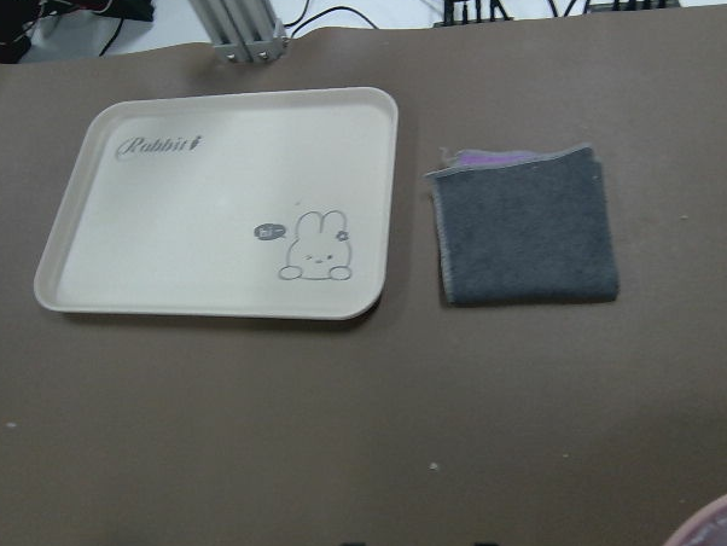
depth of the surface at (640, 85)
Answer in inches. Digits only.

18.1

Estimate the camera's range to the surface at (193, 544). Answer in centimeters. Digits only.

38.0

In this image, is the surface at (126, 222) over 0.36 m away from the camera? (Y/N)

Y

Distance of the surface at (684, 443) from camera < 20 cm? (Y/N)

N

